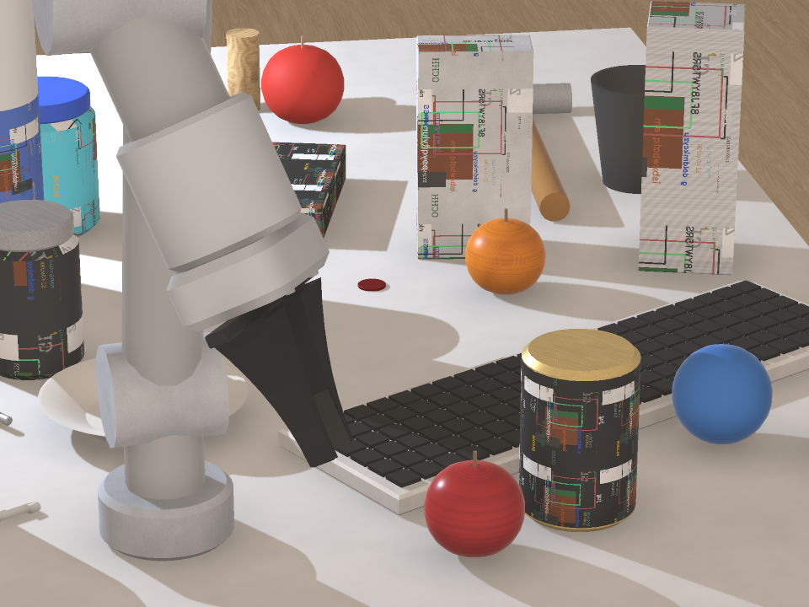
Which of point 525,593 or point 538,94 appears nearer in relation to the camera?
point 525,593

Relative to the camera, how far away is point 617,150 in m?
2.260

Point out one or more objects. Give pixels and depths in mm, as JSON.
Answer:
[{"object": "can", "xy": [579, 429], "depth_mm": 1678}]

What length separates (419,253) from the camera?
7.002 ft

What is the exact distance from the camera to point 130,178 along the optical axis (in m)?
1.235

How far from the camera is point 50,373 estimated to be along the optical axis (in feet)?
6.298

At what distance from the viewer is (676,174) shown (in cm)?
208.0

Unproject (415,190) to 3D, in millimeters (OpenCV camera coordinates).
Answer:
(9, -94, 2280)

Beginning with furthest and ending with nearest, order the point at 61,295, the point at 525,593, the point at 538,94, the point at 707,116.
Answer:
the point at 538,94 > the point at 707,116 > the point at 61,295 > the point at 525,593

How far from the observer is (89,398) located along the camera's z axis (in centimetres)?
188.0

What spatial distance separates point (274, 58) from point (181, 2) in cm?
120.4

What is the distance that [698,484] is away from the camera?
1.772 metres

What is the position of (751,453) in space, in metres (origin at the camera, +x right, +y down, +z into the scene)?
(0.230, 0.099, 1.815)

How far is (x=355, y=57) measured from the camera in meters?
2.622

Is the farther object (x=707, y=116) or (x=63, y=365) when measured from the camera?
(x=707, y=116)

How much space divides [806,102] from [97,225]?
128.95 inches

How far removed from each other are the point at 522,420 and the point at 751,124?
354.5 cm

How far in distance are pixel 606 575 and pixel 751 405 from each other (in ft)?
0.647
